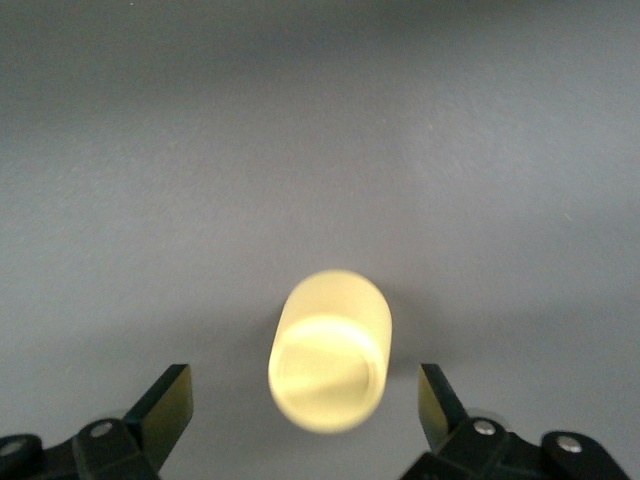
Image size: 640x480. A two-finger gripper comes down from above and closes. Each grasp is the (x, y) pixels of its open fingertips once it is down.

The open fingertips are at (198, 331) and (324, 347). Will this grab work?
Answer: No

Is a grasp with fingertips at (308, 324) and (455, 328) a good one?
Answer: No

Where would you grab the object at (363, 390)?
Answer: [[257, 340], [402, 348]]

